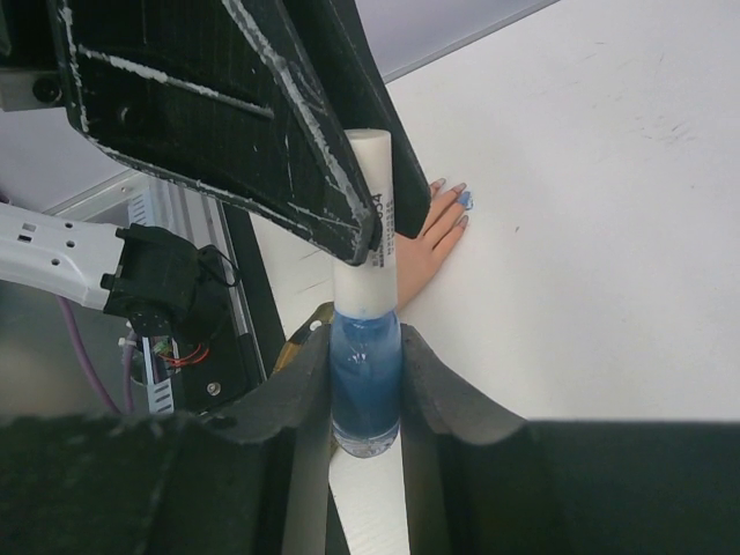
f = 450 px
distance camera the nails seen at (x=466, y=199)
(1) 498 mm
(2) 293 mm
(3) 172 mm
1
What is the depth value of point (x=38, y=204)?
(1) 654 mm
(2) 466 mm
1
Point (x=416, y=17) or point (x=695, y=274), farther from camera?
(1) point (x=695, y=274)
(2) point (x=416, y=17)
2
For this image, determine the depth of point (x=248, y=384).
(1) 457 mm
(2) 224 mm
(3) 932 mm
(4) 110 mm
1
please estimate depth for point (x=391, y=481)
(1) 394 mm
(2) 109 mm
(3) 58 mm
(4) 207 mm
1
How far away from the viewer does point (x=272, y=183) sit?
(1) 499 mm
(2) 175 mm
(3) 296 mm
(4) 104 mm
4
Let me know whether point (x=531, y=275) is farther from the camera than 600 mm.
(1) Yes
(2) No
2
